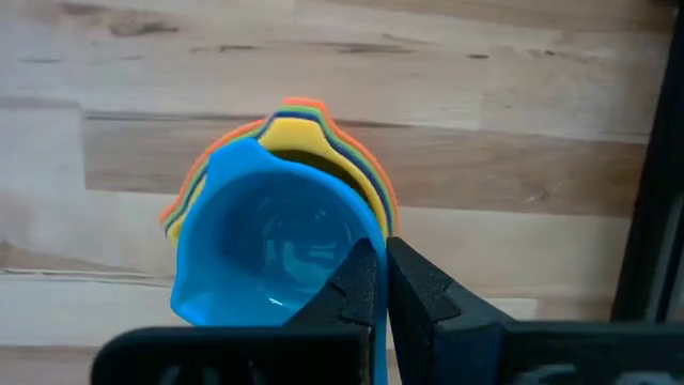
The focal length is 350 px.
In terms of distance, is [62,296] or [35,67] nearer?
[35,67]

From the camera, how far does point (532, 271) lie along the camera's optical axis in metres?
0.21

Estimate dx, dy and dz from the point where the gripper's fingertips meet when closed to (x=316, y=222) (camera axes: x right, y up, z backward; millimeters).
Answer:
(-22, 8, -21)

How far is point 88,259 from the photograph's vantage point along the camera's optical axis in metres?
0.18

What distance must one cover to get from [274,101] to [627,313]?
24.3 cm

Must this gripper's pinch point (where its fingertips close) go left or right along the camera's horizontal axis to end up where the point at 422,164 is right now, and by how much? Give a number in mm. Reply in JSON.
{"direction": "right", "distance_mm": 31}

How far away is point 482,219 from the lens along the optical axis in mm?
199

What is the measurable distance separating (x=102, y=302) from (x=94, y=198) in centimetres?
5.8

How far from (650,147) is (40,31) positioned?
1.068 feet

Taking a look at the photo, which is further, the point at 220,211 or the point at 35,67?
the point at 35,67

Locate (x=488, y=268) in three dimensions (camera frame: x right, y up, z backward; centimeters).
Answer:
(8.4, -4.5, -20.5)

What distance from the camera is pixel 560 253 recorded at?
208 millimetres

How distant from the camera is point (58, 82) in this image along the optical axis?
0.545 feet

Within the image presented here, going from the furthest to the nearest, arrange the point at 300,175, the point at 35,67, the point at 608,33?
1. the point at 608,33
2. the point at 35,67
3. the point at 300,175

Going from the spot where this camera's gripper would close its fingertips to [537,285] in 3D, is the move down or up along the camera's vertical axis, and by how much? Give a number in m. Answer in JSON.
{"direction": "down", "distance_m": 0.037}

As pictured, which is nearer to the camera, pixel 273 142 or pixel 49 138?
pixel 273 142

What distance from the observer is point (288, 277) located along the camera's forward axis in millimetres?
132

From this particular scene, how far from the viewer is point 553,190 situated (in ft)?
0.66

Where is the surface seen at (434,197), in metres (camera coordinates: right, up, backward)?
(0.049, -0.002, -0.194)

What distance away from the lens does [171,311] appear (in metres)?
0.19

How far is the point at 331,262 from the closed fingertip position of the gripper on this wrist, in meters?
0.03

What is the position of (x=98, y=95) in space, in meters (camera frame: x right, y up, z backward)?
(-0.122, 0.048, -0.169)

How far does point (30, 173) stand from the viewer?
173 millimetres

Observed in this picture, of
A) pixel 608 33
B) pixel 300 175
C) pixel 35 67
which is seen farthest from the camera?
pixel 608 33

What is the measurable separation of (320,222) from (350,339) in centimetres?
9.7

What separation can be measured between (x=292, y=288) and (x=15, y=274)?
16.2 cm
